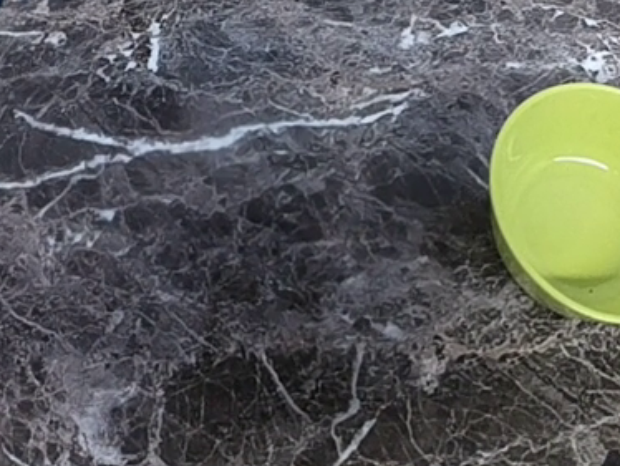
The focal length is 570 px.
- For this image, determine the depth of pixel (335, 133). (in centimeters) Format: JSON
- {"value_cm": 28.9}
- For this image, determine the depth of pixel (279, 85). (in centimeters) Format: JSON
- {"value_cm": 30.2}
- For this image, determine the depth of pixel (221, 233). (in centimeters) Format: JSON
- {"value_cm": 27.1}
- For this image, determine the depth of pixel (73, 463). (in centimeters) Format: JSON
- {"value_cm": 23.2}
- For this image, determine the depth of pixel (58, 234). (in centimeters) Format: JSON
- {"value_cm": 27.4}
